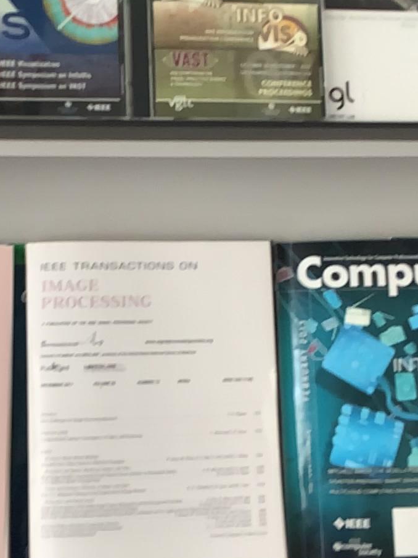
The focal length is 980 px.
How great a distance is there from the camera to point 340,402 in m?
0.84

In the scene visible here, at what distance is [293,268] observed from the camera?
2.76 ft

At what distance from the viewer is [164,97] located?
0.69m

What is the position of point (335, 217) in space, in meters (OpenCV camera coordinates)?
(0.11, -0.05, 0.87)

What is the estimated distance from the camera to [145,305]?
0.80 m

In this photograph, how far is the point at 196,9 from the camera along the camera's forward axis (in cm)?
69

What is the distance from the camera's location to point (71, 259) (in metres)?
0.79

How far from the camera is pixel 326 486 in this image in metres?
0.83

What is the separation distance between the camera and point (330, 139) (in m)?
0.74

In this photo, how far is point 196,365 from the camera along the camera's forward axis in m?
0.81

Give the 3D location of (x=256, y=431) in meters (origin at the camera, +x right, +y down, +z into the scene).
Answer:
(0.04, 0.12, 0.81)

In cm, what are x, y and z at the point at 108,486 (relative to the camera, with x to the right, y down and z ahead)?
(-8, 16, 78)
